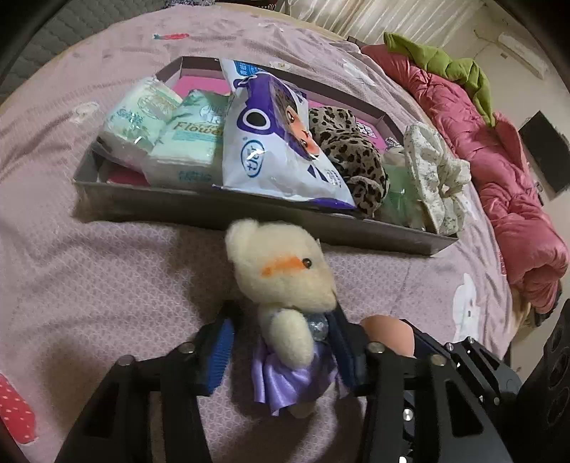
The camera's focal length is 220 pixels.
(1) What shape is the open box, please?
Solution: Rectangular
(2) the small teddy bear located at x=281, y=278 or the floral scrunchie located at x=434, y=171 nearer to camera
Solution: The small teddy bear.
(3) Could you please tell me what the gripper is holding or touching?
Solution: The gripper is holding a small cream-coloured plush toy with purple fabric on it.
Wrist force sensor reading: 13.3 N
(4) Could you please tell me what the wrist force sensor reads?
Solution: The wrist force sensor reads 13.3 N.
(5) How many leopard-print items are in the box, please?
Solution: There is one leopard-print item in the box.
